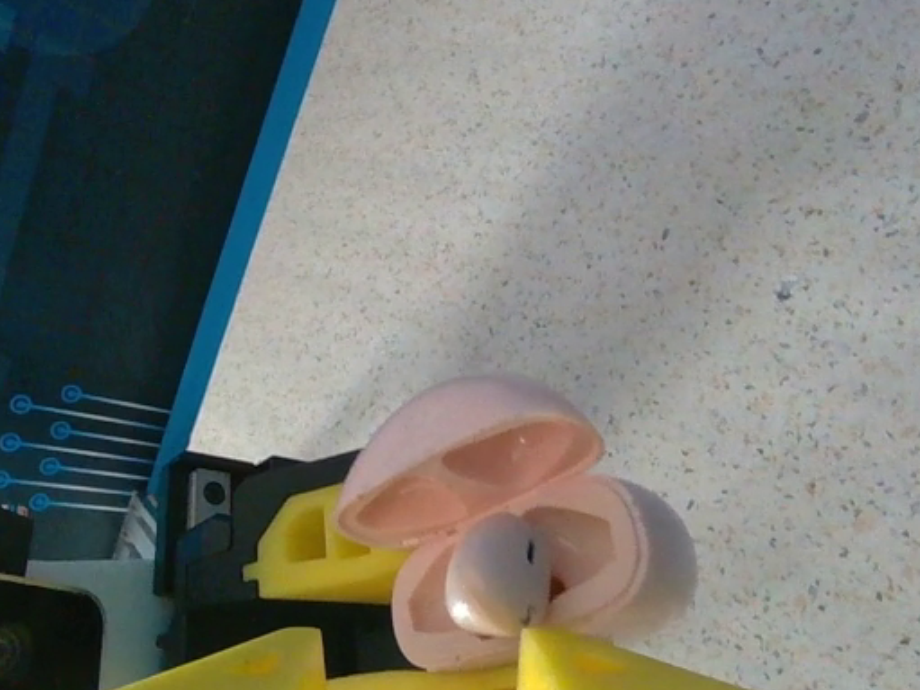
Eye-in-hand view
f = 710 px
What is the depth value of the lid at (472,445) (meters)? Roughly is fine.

0.10 meters

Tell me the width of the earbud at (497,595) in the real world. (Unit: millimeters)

14 millimeters

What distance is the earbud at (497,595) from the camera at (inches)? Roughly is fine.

4 inches

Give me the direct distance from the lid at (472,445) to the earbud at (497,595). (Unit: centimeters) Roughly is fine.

2 centimeters

